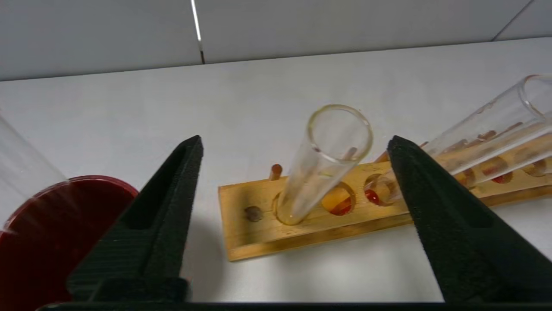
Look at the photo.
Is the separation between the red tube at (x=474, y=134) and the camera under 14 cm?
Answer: Yep.
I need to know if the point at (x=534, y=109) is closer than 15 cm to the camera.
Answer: Yep.
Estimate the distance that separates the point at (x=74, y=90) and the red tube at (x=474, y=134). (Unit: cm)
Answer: 35.6
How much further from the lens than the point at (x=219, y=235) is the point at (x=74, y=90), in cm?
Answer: 5.6
